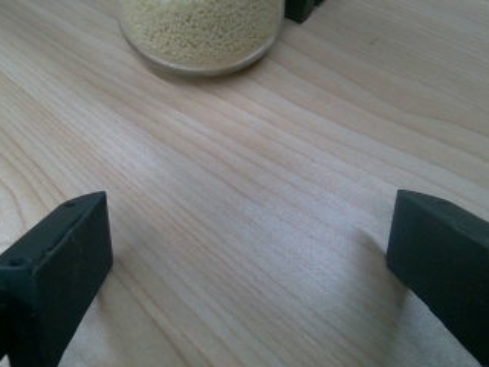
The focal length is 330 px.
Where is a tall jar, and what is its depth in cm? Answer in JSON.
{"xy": [199, 37], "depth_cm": 10.8}
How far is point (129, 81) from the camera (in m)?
0.127
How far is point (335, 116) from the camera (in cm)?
11.8
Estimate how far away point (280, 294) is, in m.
0.089
